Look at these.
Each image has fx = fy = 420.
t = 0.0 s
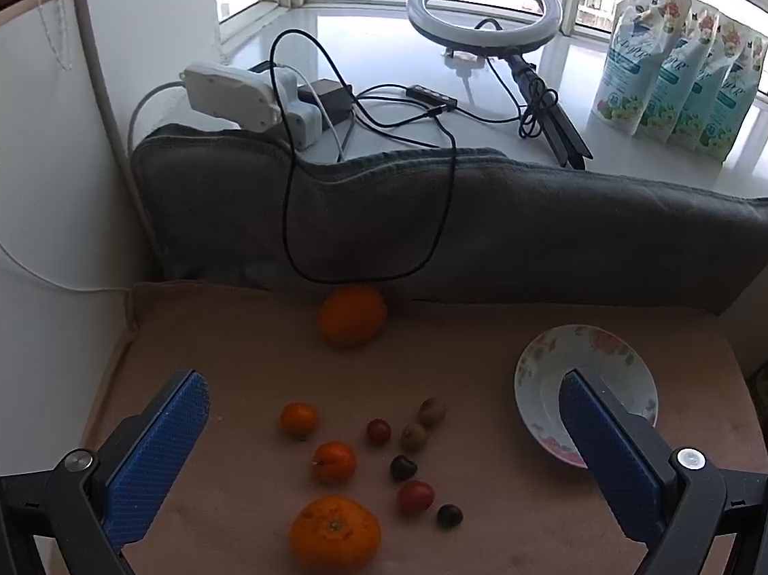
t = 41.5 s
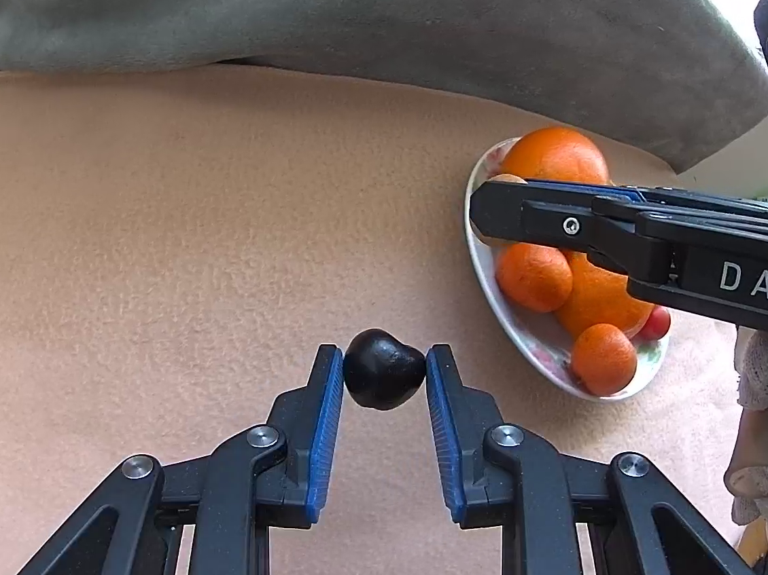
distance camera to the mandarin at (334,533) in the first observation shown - 0.268m
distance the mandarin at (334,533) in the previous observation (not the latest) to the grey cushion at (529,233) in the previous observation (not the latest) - 0.322m
